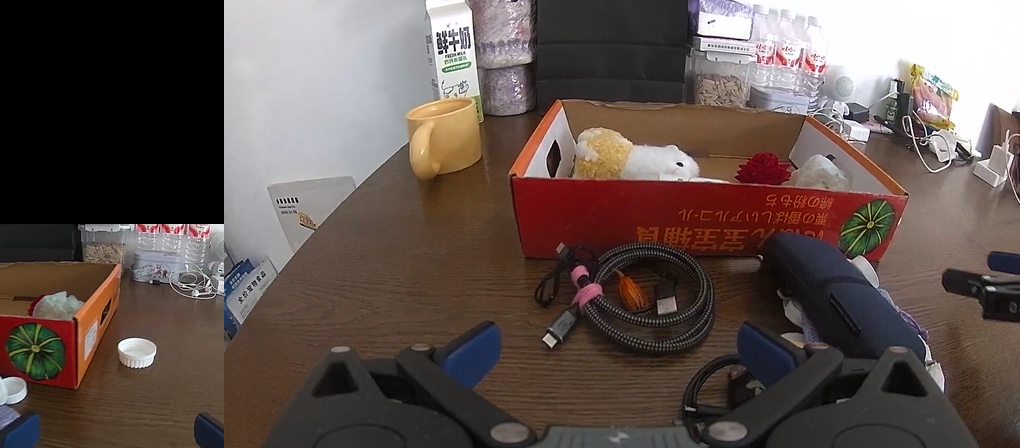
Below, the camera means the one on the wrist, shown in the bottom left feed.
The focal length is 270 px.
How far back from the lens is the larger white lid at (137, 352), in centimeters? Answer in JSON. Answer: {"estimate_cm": 29.8}
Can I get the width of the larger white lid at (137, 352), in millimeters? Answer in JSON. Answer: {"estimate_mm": 41}
